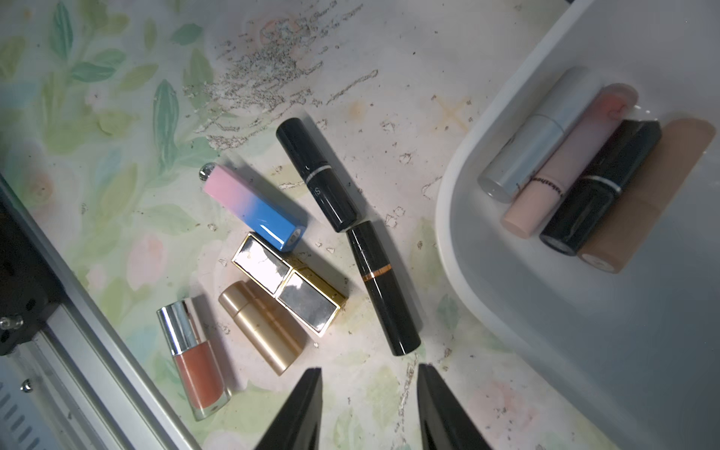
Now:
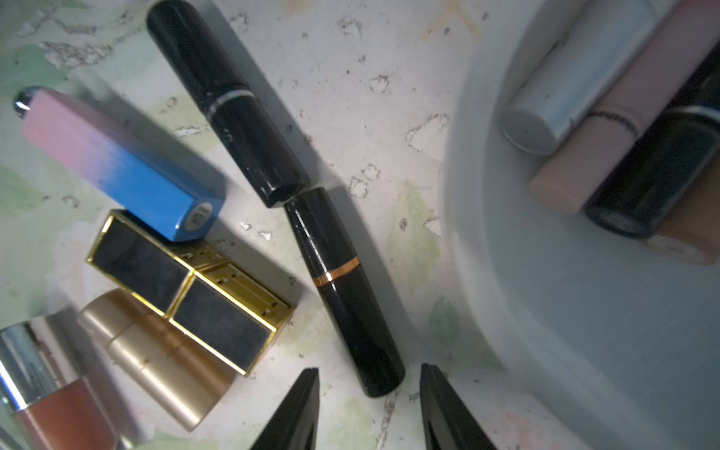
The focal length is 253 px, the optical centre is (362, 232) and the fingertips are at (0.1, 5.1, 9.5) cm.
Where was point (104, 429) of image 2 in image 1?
[217, 377]
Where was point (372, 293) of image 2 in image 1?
[399, 288]
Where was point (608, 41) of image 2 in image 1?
[536, 141]
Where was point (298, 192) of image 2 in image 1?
[354, 223]
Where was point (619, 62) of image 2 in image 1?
[544, 152]
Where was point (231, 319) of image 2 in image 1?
[313, 299]
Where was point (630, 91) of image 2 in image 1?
[554, 168]
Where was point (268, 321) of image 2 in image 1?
[335, 302]
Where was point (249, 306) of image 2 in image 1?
[324, 292]
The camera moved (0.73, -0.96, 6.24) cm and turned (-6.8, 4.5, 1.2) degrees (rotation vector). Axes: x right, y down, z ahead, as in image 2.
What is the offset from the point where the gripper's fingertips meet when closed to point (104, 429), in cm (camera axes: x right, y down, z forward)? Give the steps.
In image 1: (217, 377)
Lens distortion: small
Without the rotation = (217, 377) rotated by (6.8, -4.5, -1.2) degrees = (202, 348)
Shift in x = 202 − 104 = 98 px
Pixels from centre = 202 − 362 = -160 px
Depth = (focal length × move right − pixels from centre × move ahead) ÷ shift = (253 × 0.73 − (-160) × 6.24) ÷ 98 = (184.69 − (-998.4)) ÷ 98 = 1183.09 ÷ 98 = 12.1 cm
Right of the camera ≈ -12.4 cm
Down from the camera ≈ 8.8 cm
From the fingertips = (right, down, depth) − fingertips = (-12.4, 8.8, 12.1) − (0.1, 5.1, 9.5) = (-12.5, 3.7, 2.6) cm
Is that point where the fingertips would close? no
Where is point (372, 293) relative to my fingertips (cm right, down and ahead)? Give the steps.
In image 1: (399, 288)
Lens distortion: small
Without the rotation = (399, 288) rotated by (6.8, -4.5, -1.2) degrees = (379, 256)
Shift in y = 256 − 293 = -37 px
Pixels from centre = 256 − 232 = 24 px
Depth = (focal length × move down − pixels from centre × move ahead) ÷ shift = (253 × (-0.96) − 24 × 6.24) ÷ (-37) = (-242.88 − 149.76) ÷ (-37) = -392.64 ÷ (-37) = 10.6 cm
Right of the camera ≈ 0.4 cm
Down from the camera ≈ 2.4 cm
From the fingertips = (right, down, depth) − fingertips = (0.4, 2.4, 10.6) − (0.1, 5.1, 9.5) = (0.3, -2.7, 1.1) cm
Is that point where the fingertips would close? no
